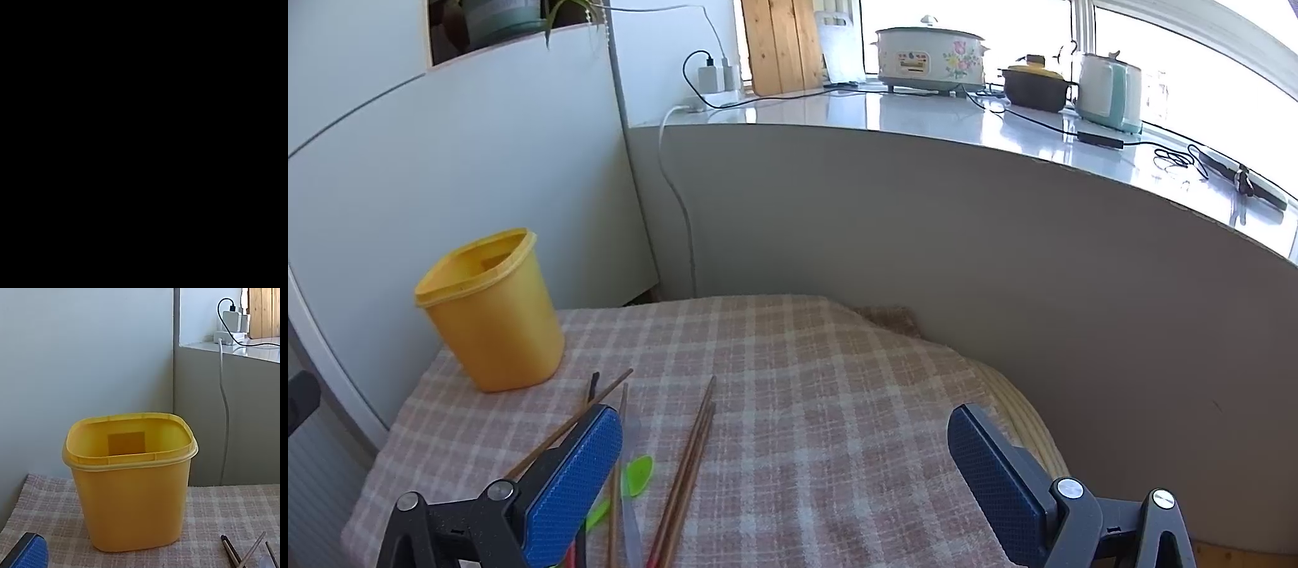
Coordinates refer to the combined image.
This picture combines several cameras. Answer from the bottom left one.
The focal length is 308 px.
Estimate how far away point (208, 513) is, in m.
0.440
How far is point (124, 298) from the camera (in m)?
0.515
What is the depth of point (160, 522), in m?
0.354
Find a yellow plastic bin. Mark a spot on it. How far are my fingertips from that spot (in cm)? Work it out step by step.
Where the fingertips would meet: at (171, 530), depth ≈ 13.1 cm
Yellow plastic bin: at (132, 481), depth ≈ 30.9 cm
Forward = object depth - fingertip depth = 30.9 - 13.1 = 17.8 cm
Right of the fingertips ≈ -4.0 cm
Down from the fingertips ≈ -0.4 cm
Distance = sqrt(forward^2 + right^2 + down^2) = sqrt(17.8^2 + (-4.0)^2 + (-0.4)^2) = 18.2 cm
